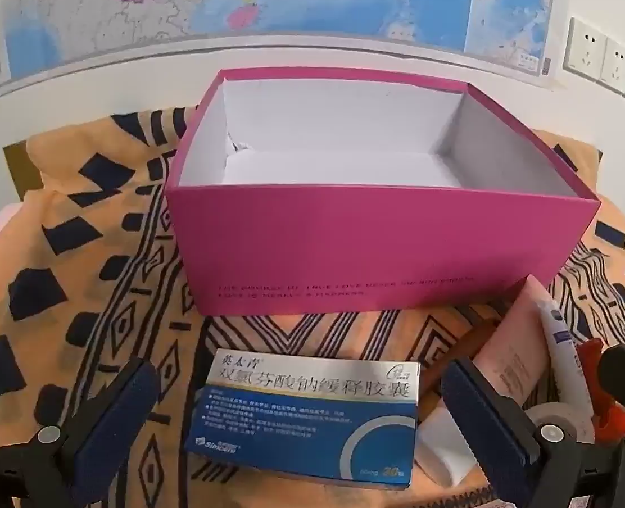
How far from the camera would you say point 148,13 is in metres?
0.31

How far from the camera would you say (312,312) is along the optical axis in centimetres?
23.9

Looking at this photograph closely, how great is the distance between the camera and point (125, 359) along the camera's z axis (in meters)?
0.20

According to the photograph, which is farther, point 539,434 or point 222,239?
point 222,239

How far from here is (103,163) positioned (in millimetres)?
389

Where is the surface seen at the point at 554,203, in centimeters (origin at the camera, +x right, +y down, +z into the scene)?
(15.9, -3.4, 18.4)

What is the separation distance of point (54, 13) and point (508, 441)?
566mm

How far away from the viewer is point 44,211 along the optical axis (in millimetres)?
313

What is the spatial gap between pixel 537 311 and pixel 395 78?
28.7 cm

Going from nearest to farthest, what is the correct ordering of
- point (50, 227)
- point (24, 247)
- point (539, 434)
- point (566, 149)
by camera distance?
point (539, 434), point (24, 247), point (50, 227), point (566, 149)

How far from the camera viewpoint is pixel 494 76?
381 mm

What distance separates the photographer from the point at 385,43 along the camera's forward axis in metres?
0.36

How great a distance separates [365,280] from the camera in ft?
0.72

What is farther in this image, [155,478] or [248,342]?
[248,342]

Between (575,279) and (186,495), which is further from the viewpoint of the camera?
(575,279)

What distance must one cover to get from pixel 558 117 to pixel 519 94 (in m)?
0.09

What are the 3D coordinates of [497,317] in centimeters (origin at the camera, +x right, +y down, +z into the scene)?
(14.7, 4.9, 24.4)

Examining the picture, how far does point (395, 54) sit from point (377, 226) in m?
0.30

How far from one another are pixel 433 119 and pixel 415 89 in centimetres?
4.8

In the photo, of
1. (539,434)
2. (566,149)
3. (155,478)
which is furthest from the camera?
(566,149)

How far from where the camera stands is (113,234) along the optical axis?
11.63 inches

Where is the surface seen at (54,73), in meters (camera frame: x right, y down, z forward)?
(-0.350, -0.252, 0.327)

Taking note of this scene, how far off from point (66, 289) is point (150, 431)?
0.504 feet
